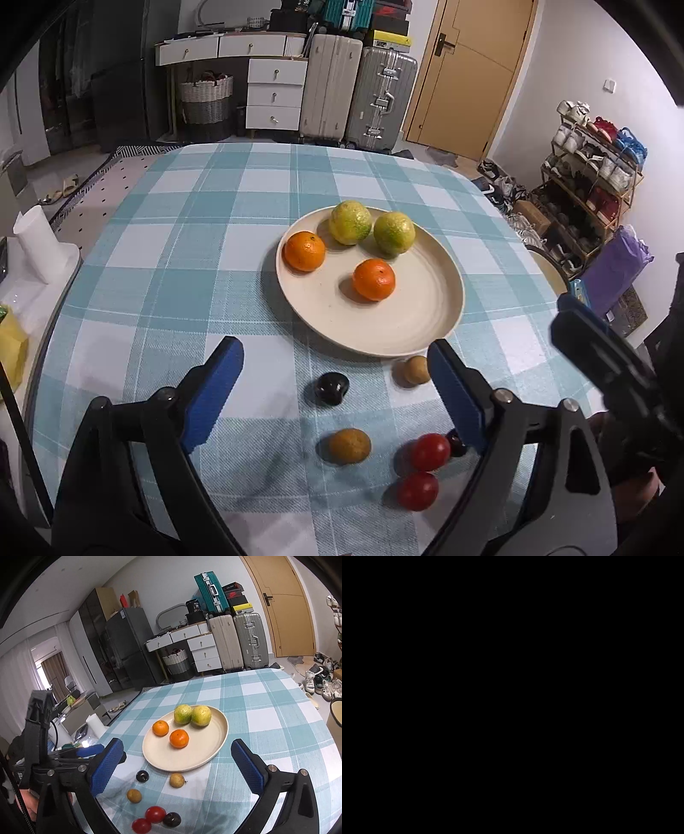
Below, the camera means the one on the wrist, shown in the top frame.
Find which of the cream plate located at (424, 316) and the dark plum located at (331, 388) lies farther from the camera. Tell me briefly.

The cream plate, by depth.

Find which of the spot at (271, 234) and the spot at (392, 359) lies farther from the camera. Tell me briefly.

The spot at (271, 234), by depth.

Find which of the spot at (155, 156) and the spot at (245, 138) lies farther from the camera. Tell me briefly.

The spot at (245, 138), by depth.

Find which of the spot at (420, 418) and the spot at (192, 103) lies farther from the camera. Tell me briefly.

The spot at (192, 103), by depth.

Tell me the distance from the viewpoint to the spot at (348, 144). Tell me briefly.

174.1 centimetres or so.

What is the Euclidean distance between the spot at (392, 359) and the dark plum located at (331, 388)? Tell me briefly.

Approximately 7.4 centimetres.

